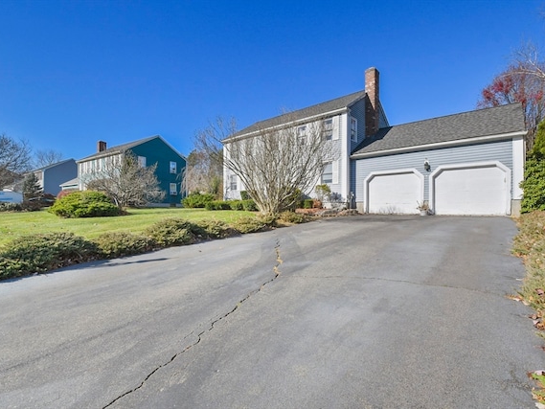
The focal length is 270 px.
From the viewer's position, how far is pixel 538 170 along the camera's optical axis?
1169 cm

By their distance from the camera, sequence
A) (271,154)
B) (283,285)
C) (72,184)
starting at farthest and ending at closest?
(72,184) > (271,154) > (283,285)

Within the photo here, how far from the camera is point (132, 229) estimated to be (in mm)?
8986

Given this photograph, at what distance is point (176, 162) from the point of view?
113ft

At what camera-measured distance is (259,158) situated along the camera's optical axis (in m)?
12.7

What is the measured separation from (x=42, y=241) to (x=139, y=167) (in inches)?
690

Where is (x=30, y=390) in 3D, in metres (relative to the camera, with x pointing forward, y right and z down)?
(2.01, -1.78, 1.36)

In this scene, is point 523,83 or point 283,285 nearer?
point 283,285

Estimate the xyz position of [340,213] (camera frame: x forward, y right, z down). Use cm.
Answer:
(1573, 390, 49)

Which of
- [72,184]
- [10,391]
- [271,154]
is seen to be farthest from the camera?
[72,184]

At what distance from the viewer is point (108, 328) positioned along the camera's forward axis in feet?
9.60

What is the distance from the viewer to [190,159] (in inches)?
1373

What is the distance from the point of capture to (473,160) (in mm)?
13806

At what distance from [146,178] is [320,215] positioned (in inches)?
561

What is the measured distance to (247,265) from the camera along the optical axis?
530 centimetres

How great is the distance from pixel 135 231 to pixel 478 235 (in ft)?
33.4

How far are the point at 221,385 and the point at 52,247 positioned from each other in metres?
5.42

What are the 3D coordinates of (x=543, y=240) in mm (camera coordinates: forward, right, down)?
(5613, 5521, 739)

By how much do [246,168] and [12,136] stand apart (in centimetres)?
2087

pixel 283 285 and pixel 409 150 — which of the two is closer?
pixel 283 285

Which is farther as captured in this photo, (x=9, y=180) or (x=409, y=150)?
(x=9, y=180)

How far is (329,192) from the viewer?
57.6 ft

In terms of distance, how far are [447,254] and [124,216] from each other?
13279 millimetres
